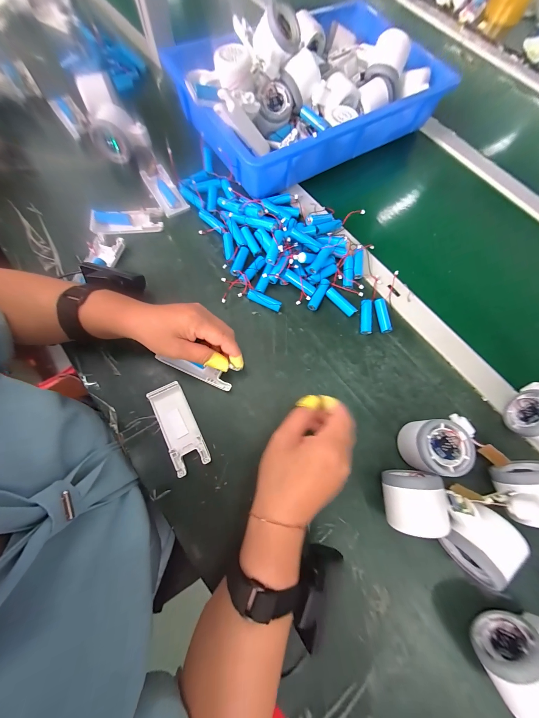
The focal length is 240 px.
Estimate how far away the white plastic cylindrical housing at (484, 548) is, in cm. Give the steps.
Opposite edges: (449, 510), (522, 566)
Physical span ≈ 9.8 cm
Apparent span = √((522 - 449)² + (566 - 510)²) = 92 px
Depth = focal length · physical span / apparent span = 240 · 9.8 / 92 = 25.6 cm
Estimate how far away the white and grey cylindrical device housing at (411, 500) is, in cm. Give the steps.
Opposite edges: (383, 504), (449, 504)
Physical span ≈ 7.2 cm
Apparent span = 449 - 383 = 66 px
Depth = focal length · physical span / apparent span = 240 · 7.2 / 66 = 26.2 cm
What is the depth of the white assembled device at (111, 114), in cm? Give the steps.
Opposite edges: (76, 75), (134, 154)
Physical span ≈ 16.6 cm
Apparent span = √((134 - 76)² + (154 - 75)²) = 98 px
Depth = focal length · physical span / apparent span = 240 · 16.6 / 98 = 40.7 cm
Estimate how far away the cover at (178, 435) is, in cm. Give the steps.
Opposite edges: (152, 391), (185, 475)
Physical span ≈ 11.0 cm
Apparent span = √((185 - 152)² + (475 - 391)²) = 90 px
Depth = focal length · physical span / apparent span = 240 · 11.0 / 90 = 29.3 cm
